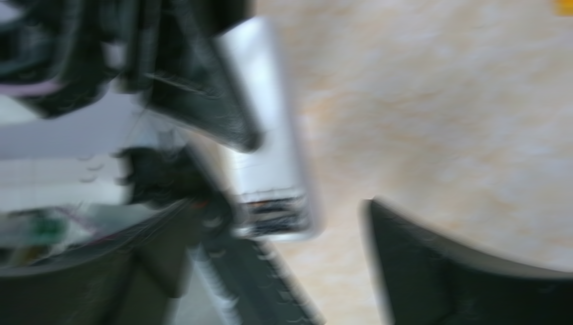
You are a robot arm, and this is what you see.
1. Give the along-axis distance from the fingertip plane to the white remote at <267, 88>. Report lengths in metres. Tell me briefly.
Around 0.06 m forward.
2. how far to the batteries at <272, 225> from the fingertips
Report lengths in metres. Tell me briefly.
0.03 m.
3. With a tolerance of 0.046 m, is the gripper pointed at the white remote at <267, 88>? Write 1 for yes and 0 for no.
1
